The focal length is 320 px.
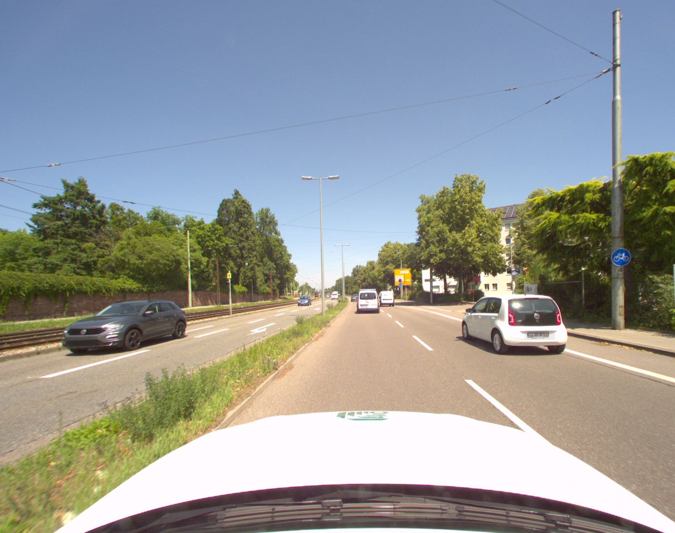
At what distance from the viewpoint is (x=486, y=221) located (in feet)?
119

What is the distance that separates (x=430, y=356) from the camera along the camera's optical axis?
7.13 meters

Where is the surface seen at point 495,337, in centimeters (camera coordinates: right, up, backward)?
(403, -179, -770)

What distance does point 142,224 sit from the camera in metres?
53.6

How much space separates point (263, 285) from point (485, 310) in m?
74.3

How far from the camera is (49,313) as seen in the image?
24961mm

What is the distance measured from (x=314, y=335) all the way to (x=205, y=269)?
142 ft

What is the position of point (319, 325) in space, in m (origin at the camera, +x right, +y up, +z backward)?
(-0.71, -2.42, -13.03)

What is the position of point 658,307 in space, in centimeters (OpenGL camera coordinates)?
(1037, -129, -947)

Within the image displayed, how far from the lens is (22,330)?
17.2m

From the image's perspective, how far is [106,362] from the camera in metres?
8.18

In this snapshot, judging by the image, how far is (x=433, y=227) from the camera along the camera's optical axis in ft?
124

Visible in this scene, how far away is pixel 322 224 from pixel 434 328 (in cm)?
1014

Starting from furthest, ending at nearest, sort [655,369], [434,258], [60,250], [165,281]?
1. [60,250]
2. [165,281]
3. [434,258]
4. [655,369]

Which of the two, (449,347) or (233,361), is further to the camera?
(449,347)

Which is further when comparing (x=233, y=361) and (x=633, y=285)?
(x=633, y=285)

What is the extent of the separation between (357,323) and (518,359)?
31.7 ft

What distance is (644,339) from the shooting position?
8.26m

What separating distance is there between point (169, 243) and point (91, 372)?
41196 millimetres

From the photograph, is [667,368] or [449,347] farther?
[449,347]

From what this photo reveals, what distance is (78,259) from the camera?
146 feet

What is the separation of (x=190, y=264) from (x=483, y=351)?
4885cm

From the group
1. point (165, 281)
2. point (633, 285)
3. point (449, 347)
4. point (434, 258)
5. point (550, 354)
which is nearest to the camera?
point (550, 354)
